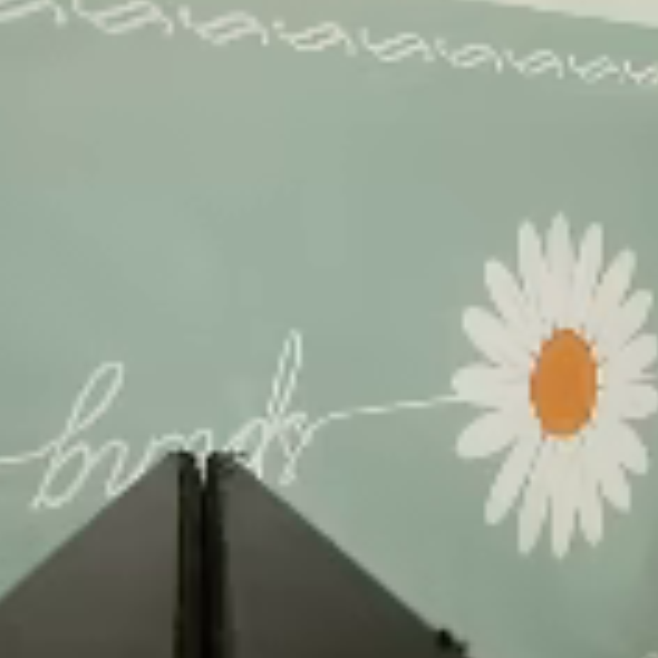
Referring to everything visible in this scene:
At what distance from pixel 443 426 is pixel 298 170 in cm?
10.2

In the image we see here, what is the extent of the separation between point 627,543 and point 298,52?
0.234 meters

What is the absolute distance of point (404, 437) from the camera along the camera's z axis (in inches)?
16.90

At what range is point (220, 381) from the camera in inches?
14.85

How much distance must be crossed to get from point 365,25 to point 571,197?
115mm

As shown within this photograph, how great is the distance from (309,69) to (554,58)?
11.9cm

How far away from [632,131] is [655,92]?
0.070ft

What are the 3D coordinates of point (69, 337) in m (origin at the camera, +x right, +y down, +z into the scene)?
(-0.067, 0.002, 0.342)

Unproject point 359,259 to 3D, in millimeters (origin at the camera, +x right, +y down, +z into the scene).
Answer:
(9, -22, 414)

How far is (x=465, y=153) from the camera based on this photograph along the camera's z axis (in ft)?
1.468

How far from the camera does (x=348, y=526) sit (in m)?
0.413

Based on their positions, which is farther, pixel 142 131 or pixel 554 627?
pixel 554 627

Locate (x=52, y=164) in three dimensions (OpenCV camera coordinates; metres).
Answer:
(-0.070, -0.042, 0.337)

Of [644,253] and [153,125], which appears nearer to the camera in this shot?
[153,125]

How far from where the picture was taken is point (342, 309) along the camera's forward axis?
41.0 cm

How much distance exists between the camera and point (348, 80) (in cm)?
41.0

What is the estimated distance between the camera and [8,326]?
32.9 centimetres

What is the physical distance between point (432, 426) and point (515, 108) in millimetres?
115

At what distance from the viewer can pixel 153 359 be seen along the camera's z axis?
0.361 meters

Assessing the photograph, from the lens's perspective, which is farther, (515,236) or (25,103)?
(515,236)

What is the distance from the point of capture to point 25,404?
0.333 m
